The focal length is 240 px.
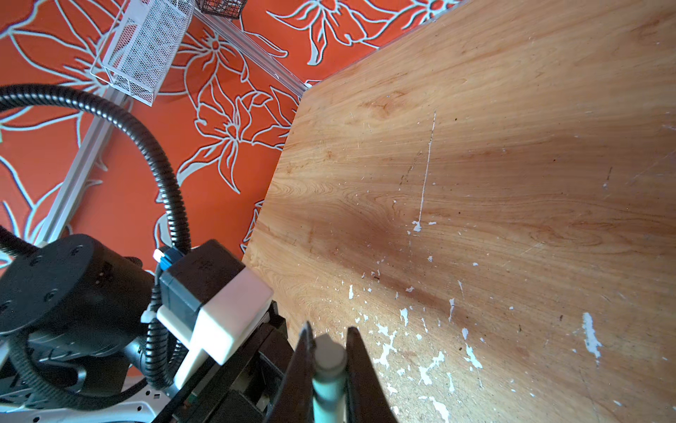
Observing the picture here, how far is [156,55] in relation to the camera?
19.95 inches

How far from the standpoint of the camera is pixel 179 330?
0.362ft

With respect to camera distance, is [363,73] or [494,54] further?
[363,73]

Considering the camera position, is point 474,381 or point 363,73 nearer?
point 474,381

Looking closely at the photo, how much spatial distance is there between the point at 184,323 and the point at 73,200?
671 mm

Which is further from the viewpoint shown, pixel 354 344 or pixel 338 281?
pixel 338 281

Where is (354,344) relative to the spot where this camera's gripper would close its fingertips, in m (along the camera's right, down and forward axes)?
(0.009, -0.006, -0.014)

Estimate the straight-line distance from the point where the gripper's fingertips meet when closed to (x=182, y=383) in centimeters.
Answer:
11.4

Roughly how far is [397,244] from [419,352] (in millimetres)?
125

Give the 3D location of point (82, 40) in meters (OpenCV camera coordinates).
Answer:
(-0.567, -0.351, 0.539)

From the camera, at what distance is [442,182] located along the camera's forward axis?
314 millimetres

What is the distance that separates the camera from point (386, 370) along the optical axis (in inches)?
11.34

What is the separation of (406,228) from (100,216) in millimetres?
713

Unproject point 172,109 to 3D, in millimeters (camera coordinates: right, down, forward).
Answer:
(-431, -244, 647)

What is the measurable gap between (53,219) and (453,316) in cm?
79.1

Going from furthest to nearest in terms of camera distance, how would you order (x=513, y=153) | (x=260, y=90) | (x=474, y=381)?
(x=260, y=90) > (x=513, y=153) > (x=474, y=381)

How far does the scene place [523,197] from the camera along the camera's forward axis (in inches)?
9.46

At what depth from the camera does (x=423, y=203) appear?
32.5cm

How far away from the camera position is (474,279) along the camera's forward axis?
0.817 ft

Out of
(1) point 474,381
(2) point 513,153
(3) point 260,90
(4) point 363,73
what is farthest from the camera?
(3) point 260,90

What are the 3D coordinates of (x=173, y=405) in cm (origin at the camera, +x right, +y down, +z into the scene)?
(-9.0, 10.8, 13.6)

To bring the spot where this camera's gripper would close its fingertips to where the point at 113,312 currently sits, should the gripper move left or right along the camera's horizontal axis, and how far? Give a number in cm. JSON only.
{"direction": "left", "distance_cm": 13.4}

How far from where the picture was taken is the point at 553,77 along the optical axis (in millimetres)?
256

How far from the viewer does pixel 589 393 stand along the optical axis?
0.561 ft

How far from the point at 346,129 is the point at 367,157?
0.125 meters

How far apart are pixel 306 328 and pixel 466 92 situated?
368mm

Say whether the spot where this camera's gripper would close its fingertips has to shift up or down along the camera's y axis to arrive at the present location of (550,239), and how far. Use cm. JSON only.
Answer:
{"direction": "up", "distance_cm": 2.1}
